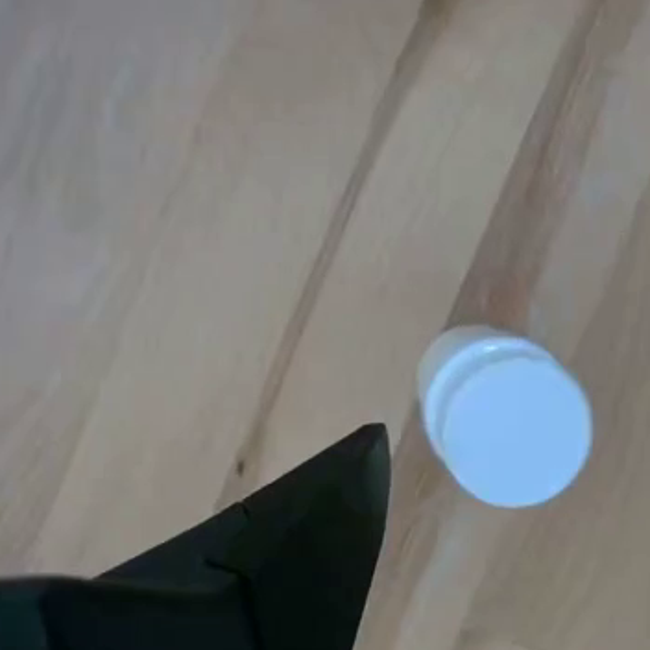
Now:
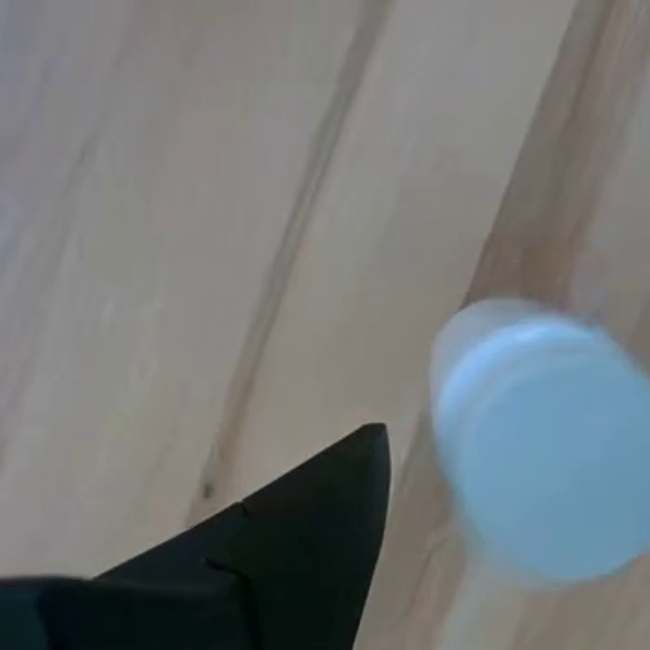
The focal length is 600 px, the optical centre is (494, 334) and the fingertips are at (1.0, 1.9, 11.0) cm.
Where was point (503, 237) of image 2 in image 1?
[475, 281]
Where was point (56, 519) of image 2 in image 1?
[113, 501]
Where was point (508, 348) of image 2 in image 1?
[477, 357]
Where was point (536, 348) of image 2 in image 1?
[496, 353]
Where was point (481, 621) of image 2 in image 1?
[454, 573]
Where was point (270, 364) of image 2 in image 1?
[296, 369]
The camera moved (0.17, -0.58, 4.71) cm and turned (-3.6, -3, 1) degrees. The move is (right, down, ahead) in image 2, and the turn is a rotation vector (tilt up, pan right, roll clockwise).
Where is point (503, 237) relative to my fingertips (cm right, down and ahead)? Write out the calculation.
In image 1: (475, 281)
Lens distortion: small
Corrected for the turn = (475, 281) rotated by (3.6, 3, -1) degrees = (505, 243)
Parallax in y = 243 - 237 = 6 px, too small to triangulate
Depth ≈ 15.3 cm
Right of the camera = (x - centre x) · depth / focal length = (503 - 494) · 15.3 / 600 = 0.2 cm
Down from the camera = (y - centre y) · depth / focal length = (237 - 334) · 15.3 / 600 = -2.5 cm
Offset = (right, down, depth) - fingertips = (0.2, -2.5, 15.3) - (1.0, 1.9, 11.0) = (-0.8, -4.4, 4.3) cm
Would closing now pinch that exact spot? no
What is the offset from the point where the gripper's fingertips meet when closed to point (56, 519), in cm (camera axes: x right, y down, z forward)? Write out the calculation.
In image 1: (113, 501)
Lens distortion: small
Corrected for the turn = (113, 501) rotated by (3.6, 3, -1) degrees = (164, 463)
Parallax in x = 164 - 56 = 108 px
Pixels from centre = 164 - 494 = -330 px
Depth = (focal length · move right - pixels from centre · move ahead) / parallax = (600 · 0.17 - (-330) · 4.71) / 108 = (102 - (-1554.3)) / 108 = 1656.3 / 108 = 15.3 cm
Right of the camera ≈ -11.3 cm
Down from the camera ≈ 4.8 cm
Offset = (right, down, depth) - fingertips = (-11.3, 4.8, 15.3) - (1.0, 1.9, 11.0) = (-12.3, 2.9, 4.3) cm
Would closing now pinch that exact spot? no
